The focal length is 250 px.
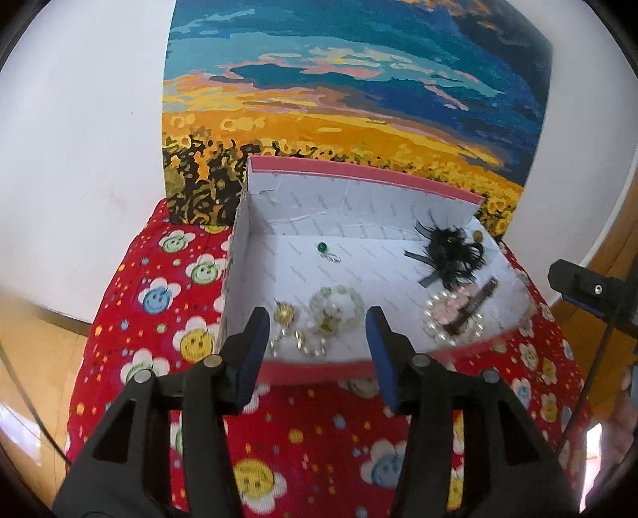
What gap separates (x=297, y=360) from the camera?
0.161 metres

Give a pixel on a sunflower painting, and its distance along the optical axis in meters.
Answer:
[359, 80], 0.185 meters

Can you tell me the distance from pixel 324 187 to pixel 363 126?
0.073m

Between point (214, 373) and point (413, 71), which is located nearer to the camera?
point (214, 373)

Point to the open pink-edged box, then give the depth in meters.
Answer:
(439,187), 0.235 meters

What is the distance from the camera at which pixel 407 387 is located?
0.065 metres

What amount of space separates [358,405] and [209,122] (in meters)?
0.268

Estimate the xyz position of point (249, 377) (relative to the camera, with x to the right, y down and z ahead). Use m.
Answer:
(-0.023, 0.044, 0.077)

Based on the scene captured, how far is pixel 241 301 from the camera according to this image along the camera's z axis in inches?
7.35

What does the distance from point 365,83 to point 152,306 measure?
0.276m

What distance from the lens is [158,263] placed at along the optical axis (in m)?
0.203

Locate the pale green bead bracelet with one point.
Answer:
(337, 307)

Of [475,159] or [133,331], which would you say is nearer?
[133,331]

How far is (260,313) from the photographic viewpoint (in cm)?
10.8

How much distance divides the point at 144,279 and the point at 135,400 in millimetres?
170

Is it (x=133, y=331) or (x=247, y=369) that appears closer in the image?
(x=247, y=369)

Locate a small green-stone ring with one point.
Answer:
[322,248]

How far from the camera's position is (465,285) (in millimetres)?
242

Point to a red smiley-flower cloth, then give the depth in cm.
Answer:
[311, 438], 12.1 cm

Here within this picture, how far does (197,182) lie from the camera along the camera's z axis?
22.8 cm

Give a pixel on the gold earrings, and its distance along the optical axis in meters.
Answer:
[285, 315], 0.184 meters

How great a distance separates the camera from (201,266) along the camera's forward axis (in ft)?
0.695

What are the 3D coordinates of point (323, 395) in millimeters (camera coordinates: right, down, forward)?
(6, 95, 145)
